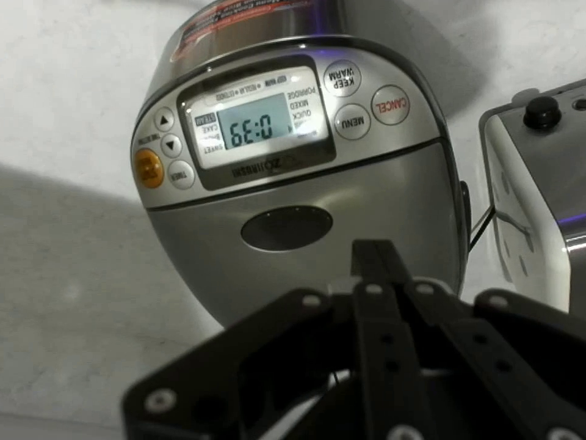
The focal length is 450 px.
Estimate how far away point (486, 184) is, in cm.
52.8
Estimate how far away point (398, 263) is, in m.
0.146
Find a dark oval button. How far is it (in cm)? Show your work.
Pixel: (287, 228)
Opposite edges: (241, 237), (332, 219)
Span in pixels = √((332 - 241)² + (237 - 219)²) = 93 px
Real span ≈ 6.0 cm
Depth = focal length · real span / span in pixels = 450 · 6.0 / 93 = 29.0 cm
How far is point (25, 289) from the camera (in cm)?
69.2
